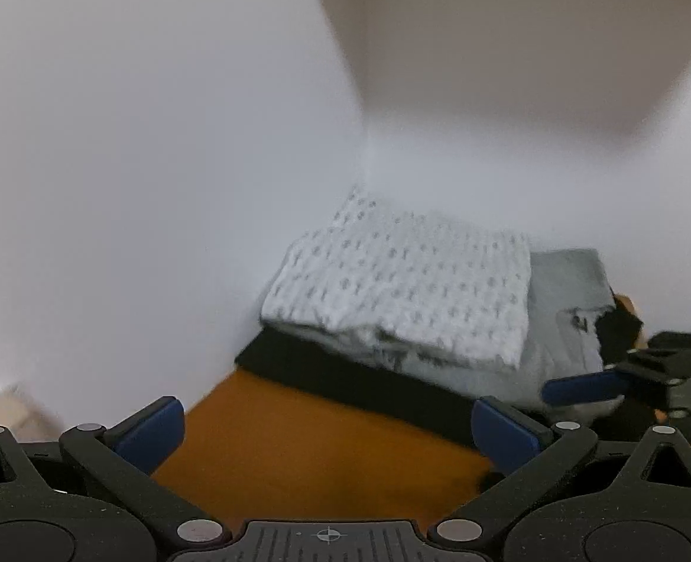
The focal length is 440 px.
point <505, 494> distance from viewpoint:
70 mm
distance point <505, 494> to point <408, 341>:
304 mm
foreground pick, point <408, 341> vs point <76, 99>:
point <76, 99>
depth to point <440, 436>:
325 mm
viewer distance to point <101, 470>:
73 mm
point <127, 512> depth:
63 mm
